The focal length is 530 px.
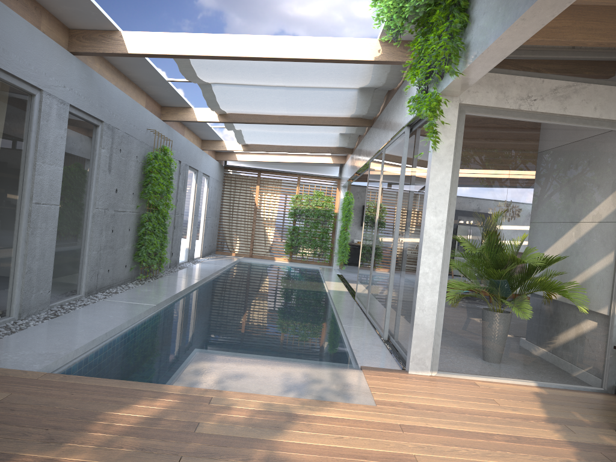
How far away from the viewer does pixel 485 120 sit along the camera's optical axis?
5202 millimetres

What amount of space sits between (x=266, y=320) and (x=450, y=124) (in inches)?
155

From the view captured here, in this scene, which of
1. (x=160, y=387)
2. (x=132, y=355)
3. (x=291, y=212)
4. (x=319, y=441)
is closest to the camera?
(x=319, y=441)

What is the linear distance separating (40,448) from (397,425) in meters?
2.25

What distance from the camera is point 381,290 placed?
741cm

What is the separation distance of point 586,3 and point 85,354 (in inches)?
201

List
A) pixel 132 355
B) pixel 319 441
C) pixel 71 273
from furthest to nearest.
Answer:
pixel 71 273
pixel 132 355
pixel 319 441

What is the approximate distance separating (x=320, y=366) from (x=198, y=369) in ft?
3.86

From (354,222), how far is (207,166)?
22.7 ft

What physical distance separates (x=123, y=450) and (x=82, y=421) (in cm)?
48

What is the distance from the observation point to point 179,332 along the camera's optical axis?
629 cm

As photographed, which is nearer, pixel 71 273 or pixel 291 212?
pixel 71 273

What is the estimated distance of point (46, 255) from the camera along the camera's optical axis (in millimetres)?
6183

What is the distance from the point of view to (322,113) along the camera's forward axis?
1033cm

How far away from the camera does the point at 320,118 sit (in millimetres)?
10621

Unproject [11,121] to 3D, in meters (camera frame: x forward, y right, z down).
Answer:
(5.31, -2.95, -1.09)

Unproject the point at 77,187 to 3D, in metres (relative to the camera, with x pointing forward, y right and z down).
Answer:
(6.99, -3.02, -0.57)

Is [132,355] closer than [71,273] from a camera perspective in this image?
Yes

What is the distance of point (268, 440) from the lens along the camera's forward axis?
326cm

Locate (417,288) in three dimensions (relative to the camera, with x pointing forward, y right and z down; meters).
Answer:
(5.19, 1.06, 0.56)

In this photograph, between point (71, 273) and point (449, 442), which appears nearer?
point (449, 442)

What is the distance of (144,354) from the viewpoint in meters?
5.18

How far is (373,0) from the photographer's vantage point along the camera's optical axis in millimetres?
5597
